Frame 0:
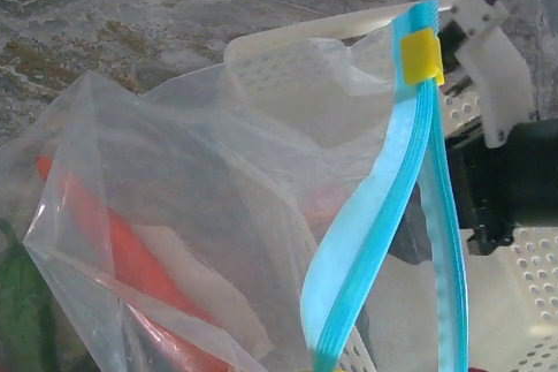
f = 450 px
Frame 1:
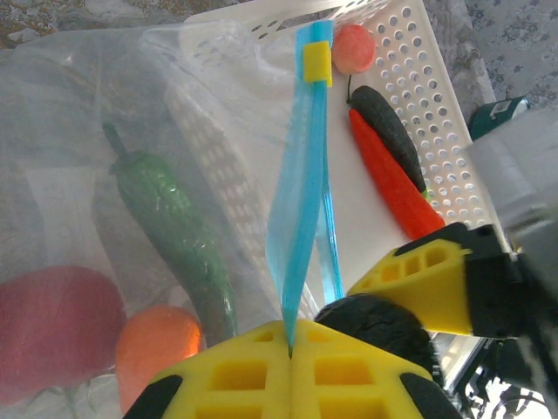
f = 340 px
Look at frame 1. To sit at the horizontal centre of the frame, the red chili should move left.
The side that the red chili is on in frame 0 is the left.
